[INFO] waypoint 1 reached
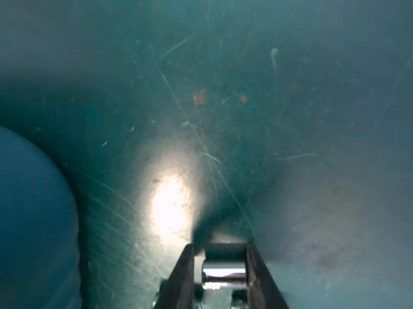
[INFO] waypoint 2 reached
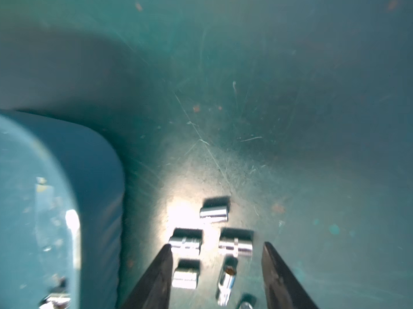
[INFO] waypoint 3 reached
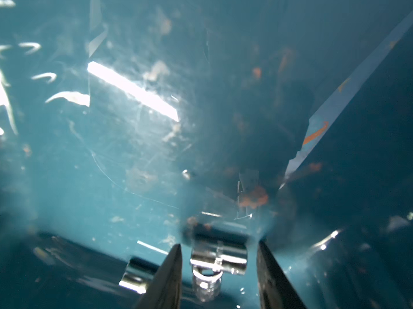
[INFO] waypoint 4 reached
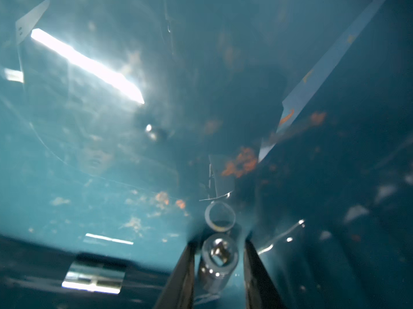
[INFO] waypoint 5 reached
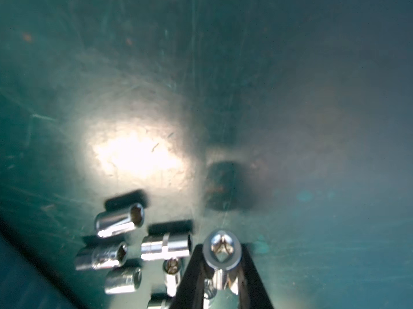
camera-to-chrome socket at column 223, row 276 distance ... 0.082 metres
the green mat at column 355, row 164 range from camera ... 0.085 metres
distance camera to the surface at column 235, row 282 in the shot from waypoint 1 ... 0.090 metres
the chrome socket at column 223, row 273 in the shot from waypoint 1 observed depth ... 0.090 metres
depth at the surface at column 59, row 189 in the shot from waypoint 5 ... 0.094 metres
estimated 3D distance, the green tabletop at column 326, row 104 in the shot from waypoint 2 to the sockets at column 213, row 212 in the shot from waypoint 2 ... 0.110 metres
